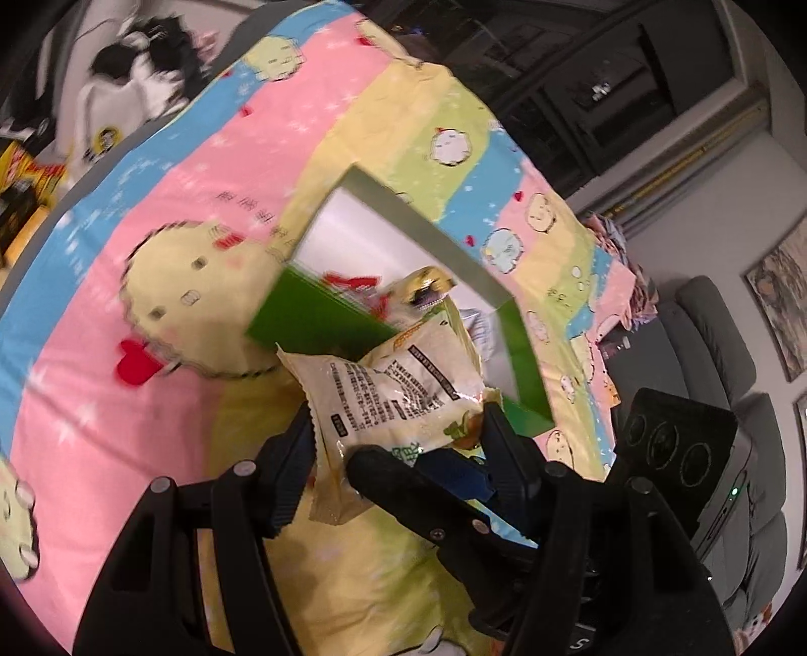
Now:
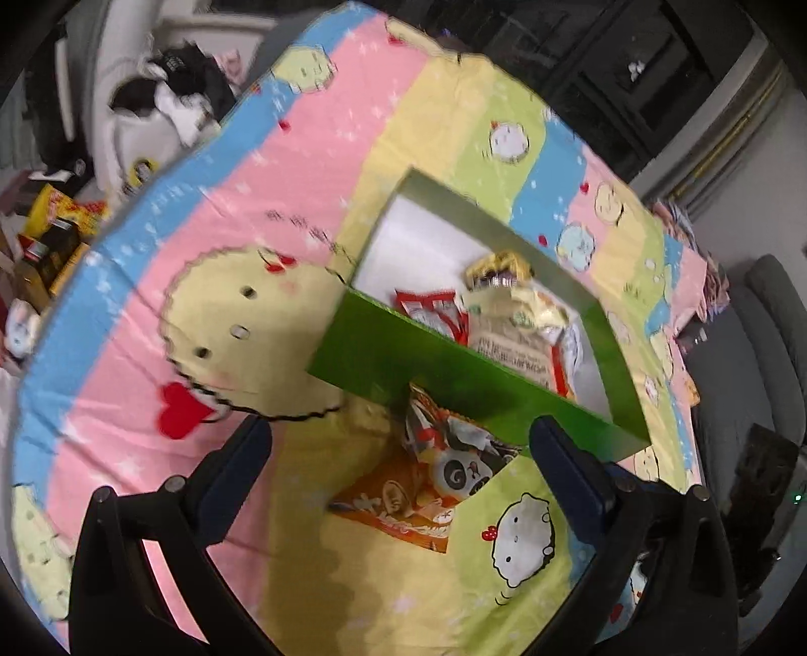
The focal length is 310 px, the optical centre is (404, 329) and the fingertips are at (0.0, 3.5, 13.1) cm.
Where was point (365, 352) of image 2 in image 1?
[296, 320]
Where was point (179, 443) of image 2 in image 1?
[135, 392]
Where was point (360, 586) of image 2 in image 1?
[284, 533]
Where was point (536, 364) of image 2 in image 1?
[446, 346]
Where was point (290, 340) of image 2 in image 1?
[232, 309]
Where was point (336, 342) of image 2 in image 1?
[270, 312]
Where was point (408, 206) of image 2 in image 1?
[346, 199]
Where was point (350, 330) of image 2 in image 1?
[284, 303]
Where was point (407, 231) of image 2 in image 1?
[343, 222]
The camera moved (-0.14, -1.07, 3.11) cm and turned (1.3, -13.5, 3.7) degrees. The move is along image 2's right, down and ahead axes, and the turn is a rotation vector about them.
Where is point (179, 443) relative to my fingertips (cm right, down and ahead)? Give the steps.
Same point in image 1: (135, 392)
Lens distortion: too large to triangulate
Depth by eye ~ 11.6 cm
Right of the camera ~ -11.2 cm
Down from the camera ~ 5.6 cm
Offset = (right, down, depth) - fingertips = (-11.2, 5.6, 11.6) - (0.0, 3.5, 13.1) = (-11.2, 2.1, -1.5) cm
If I closed now, would that point be between the fingertips? no
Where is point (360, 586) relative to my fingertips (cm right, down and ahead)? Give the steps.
Same point in image 1: (284, 533)
Lens distortion: too large to triangulate
Depth by eye ~ 12.7 cm
Right of the camera ~ -2.5 cm
Down from the camera ~ 14.2 cm
Offset = (right, down, depth) - fingertips = (-2.5, 14.2, 12.7) - (0.0, 3.5, 13.1) = (-2.5, 10.7, -0.4) cm
If I closed now, would that point be between the fingertips? no
